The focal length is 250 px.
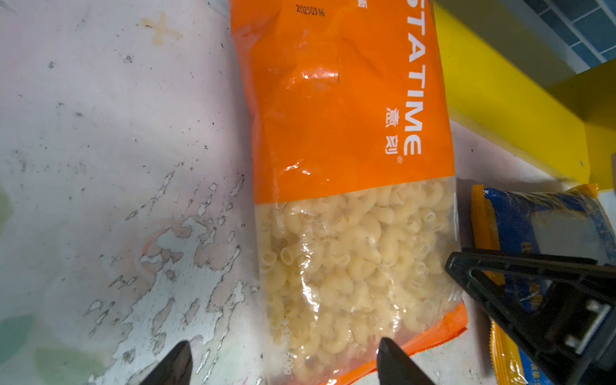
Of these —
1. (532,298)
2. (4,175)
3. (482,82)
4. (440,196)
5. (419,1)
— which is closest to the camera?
(4,175)

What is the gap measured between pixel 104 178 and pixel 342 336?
0.161 meters

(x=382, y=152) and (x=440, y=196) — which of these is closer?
(x=382, y=152)

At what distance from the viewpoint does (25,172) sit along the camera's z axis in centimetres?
11.1

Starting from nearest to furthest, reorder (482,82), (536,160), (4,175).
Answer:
1. (4,175)
2. (482,82)
3. (536,160)

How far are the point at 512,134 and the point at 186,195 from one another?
38.1cm

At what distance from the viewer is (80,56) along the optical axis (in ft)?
0.434

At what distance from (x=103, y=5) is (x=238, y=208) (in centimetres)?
13.9

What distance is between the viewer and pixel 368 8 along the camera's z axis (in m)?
0.152

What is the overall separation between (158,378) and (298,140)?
112 millimetres

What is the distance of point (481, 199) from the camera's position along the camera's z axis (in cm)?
25.5

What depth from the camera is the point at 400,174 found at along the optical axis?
17.5cm

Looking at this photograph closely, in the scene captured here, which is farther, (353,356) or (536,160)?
(536,160)

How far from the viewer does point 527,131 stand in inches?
14.09

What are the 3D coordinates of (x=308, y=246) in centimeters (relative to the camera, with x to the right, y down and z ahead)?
(0.0, 2.9, 14.0)

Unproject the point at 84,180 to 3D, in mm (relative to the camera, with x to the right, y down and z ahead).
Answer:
(-120, -6, 122)

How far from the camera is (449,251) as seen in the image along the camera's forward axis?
20.9 centimetres

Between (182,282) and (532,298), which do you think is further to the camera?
(532,298)

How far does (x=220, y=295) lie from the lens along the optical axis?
0.145 metres

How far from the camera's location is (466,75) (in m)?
0.309

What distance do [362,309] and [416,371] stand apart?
8.5 centimetres

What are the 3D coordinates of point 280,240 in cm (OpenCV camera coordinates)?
(-1.6, 2.5, 13.5)

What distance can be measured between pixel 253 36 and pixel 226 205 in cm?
9.2
